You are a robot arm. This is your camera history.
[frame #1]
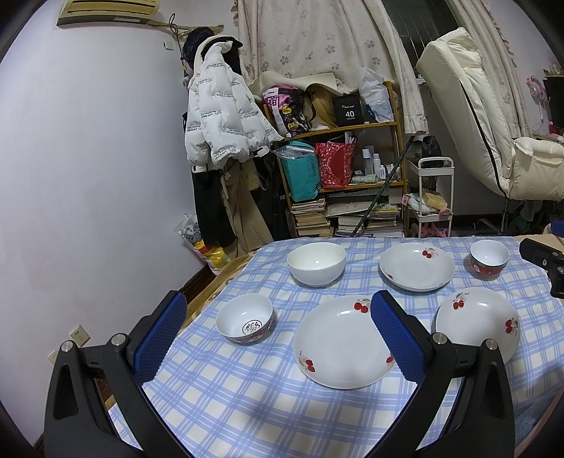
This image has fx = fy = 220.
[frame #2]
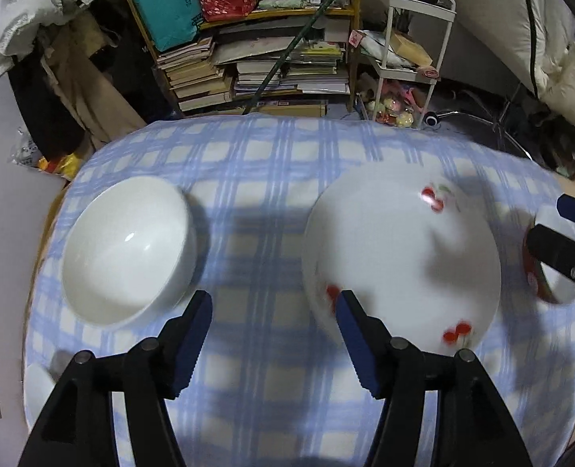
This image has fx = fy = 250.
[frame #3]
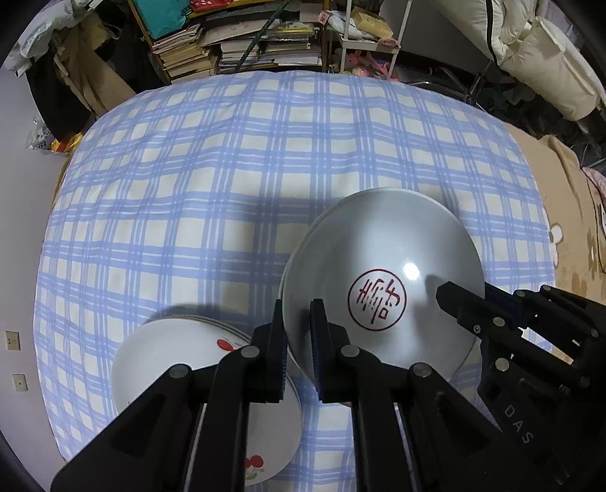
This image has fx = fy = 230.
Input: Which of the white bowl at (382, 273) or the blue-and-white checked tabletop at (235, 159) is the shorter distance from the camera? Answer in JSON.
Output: {"result": "white bowl"}
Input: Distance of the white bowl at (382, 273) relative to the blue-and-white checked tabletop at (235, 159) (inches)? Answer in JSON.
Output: {"result_in": 7.5}
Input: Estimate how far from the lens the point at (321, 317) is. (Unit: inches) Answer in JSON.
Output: {"result_in": 4.0}
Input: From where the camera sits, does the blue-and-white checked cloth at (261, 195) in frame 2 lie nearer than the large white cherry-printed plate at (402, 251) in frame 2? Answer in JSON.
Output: {"result": false}
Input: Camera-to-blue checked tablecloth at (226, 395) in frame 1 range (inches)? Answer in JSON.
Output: {"result_in": 10.5}
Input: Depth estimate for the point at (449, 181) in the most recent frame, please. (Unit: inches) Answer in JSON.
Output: {"result_in": 9.0}
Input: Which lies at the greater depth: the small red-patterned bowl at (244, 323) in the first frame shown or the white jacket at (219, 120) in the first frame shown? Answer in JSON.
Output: {"result": "white jacket"}
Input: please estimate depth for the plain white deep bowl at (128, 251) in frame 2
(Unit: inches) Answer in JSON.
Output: {"result_in": 8.2}
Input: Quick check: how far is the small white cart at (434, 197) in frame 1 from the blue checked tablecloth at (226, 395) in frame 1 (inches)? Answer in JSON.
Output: {"result_in": 43.5}
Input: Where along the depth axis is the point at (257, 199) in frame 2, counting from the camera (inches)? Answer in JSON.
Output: {"result_in": 9.1}
